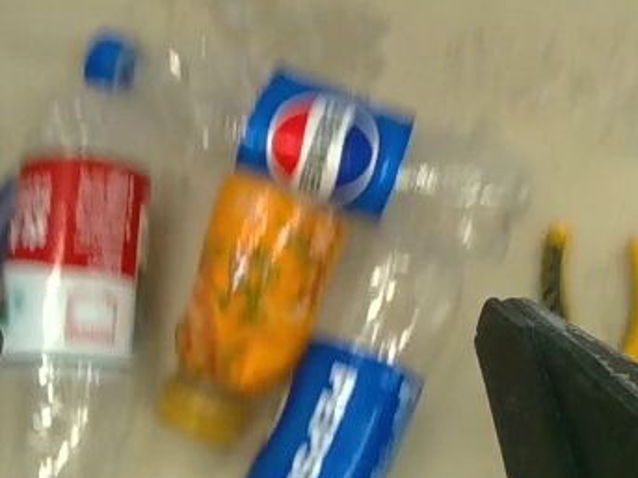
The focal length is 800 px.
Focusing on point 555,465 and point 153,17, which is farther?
point 153,17

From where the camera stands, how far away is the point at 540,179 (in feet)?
1.504

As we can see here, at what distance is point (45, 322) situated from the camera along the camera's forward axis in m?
0.330

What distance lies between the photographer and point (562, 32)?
1.601 ft

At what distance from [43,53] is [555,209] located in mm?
296

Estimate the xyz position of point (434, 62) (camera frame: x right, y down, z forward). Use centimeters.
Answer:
(6.7, -10.4, 46.7)

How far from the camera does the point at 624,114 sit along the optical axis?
0.480 metres

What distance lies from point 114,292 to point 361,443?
123 millimetres

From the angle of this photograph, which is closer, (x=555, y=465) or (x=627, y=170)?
(x=555, y=465)

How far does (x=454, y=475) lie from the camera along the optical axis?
407 millimetres

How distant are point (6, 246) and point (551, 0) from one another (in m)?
0.350

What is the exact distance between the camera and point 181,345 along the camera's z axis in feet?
1.168

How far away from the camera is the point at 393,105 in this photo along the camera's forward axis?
1.489 ft

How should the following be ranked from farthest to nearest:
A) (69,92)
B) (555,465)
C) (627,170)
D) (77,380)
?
(627,170) > (69,92) > (77,380) > (555,465)

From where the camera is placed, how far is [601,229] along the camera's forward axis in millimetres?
457

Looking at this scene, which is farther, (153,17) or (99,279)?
(153,17)

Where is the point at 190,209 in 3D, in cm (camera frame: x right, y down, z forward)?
(-6.8, -1.6, 41.8)

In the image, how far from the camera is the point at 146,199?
14.47 inches

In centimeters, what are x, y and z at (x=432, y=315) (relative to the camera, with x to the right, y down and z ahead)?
(5.2, 3.5, 38.0)

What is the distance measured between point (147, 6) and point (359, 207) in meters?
0.173

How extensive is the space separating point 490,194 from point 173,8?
20.6 cm

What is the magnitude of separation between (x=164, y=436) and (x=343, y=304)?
10.7cm

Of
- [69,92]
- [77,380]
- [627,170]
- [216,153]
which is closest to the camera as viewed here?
[77,380]
